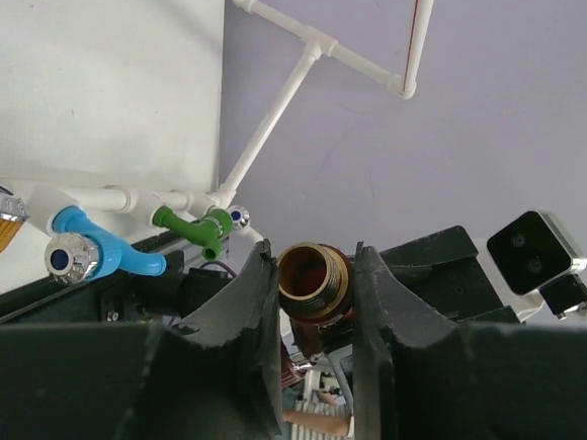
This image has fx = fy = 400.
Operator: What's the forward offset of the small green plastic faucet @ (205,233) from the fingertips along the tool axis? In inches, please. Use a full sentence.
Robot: Counting only the direction the gripper points, the small green plastic faucet @ (205,233) is ahead of the jaw tips by 7.8 inches.
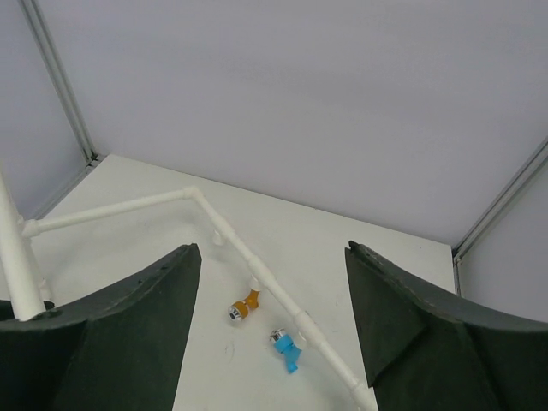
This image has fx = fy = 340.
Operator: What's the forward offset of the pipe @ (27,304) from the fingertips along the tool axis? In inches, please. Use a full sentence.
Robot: Counting only the direction the gripper points, the pipe @ (27,304) is ahead of the jaw tips by 3.4 inches.
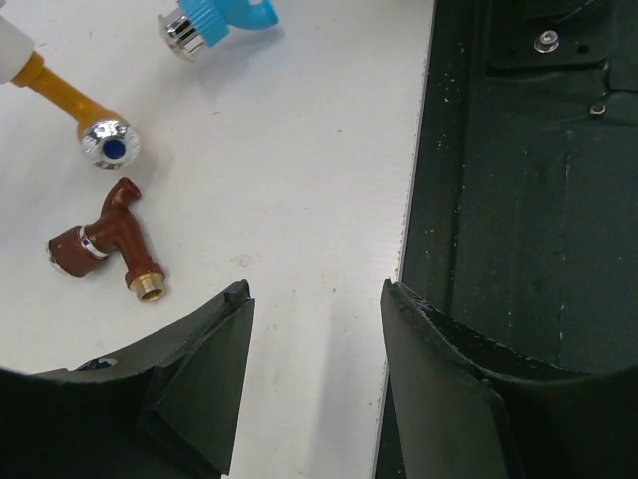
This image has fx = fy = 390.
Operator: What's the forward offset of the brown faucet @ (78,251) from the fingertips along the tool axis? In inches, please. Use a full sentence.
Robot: Counting only the direction the gripper points, the brown faucet @ (78,251) is ahead of the jaw tips by 4.0 inches.
